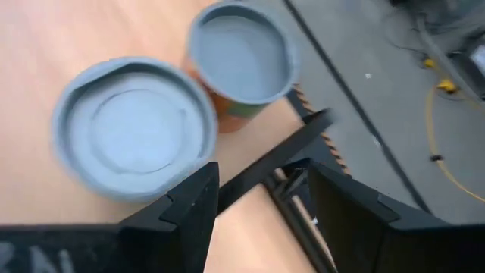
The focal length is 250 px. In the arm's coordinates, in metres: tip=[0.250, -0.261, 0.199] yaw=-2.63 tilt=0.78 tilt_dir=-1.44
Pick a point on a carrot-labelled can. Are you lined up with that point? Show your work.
Carrot-labelled can: pixel (241, 61)
Spot straight below the gripper: (240, 186)
Offset right in the image ≈ -0.007 m
Offset up in the image ≈ 0.067 m
Image right, in the arm's axes = (cos(yaw), sin(yaw)) = (cos(-2.63), sin(-2.63)) = (-0.872, -0.490)
Image up, in the arm's axes = (-sin(yaw), cos(yaw)) = (0.490, -0.872)
Move = offset right * image right + offset up * image up = -0.007 * (-0.872, -0.490) + 0.067 * (0.490, -0.872) = (0.039, -0.055) m
Target = tip + move = (0.250, -0.261) + (0.039, -0.055) = (0.289, -0.316) m
Length of the move = sqrt(0.039^2 + (-0.055)^2) = 0.067 m
Lined up (within 0.02 m)? 0.067 >= 0.02, so no
